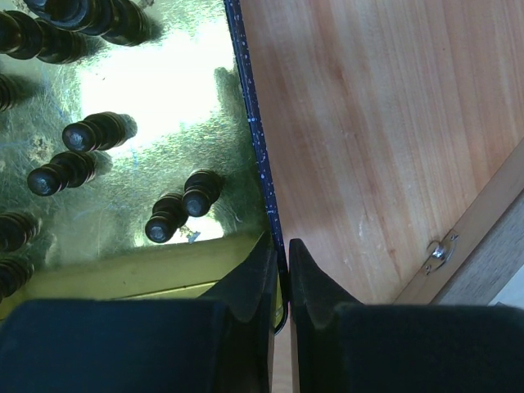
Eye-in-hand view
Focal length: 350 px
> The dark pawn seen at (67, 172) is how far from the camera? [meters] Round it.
Approximately 0.15 meters.
